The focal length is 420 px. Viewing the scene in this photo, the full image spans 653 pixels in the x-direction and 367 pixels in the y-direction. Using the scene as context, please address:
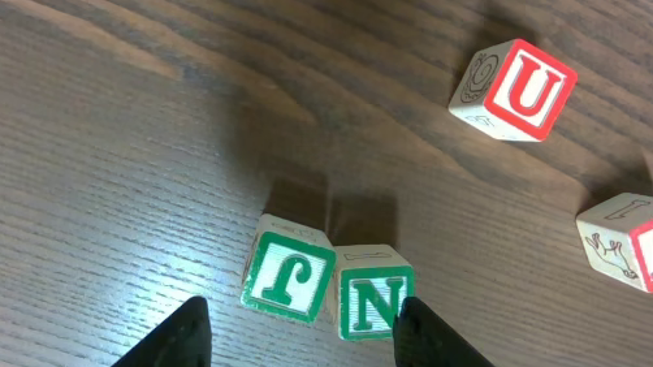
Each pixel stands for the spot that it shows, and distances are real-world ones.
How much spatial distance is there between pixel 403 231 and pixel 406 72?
7.1 cm

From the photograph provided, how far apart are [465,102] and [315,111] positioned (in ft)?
0.204

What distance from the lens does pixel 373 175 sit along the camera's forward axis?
0.624 feet

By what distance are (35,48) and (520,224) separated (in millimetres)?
226

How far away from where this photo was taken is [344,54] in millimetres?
181

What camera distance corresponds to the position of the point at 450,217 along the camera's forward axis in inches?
7.84

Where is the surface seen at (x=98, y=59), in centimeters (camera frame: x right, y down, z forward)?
(-9.3, -5.1, 16.4)

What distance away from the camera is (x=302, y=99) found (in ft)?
0.593

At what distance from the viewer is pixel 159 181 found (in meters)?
0.175

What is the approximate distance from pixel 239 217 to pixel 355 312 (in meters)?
0.063

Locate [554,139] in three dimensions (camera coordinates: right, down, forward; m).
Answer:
(0.106, -0.020, 0.203)

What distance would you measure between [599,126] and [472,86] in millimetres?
75

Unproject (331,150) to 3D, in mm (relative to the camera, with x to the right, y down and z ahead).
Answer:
(2, -15, 186)

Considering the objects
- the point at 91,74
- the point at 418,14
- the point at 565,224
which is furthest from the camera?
the point at 565,224

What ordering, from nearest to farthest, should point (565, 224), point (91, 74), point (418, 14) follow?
1. point (91, 74)
2. point (418, 14)
3. point (565, 224)

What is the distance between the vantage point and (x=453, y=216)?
0.199 meters

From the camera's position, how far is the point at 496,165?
20.0 centimetres

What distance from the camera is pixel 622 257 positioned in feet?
0.623

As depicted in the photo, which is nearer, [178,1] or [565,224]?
[178,1]

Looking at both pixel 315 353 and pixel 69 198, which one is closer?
pixel 69 198

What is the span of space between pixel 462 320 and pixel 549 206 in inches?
2.69

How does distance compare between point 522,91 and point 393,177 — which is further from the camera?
point 393,177

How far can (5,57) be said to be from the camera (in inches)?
6.23
